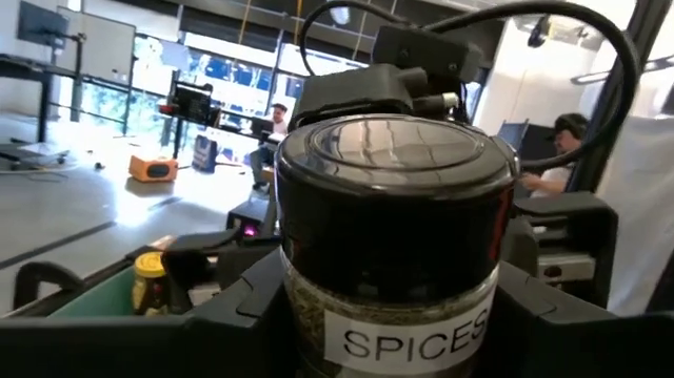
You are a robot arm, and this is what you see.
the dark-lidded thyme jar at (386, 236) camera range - 0.054 m
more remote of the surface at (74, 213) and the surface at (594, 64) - The surface at (594, 64)
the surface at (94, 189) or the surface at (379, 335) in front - The surface at (379, 335)
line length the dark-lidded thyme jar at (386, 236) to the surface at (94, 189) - 3.896 m
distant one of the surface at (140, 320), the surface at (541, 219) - The surface at (541, 219)
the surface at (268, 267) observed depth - 0.078 m
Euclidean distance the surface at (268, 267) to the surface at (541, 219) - 0.107 m
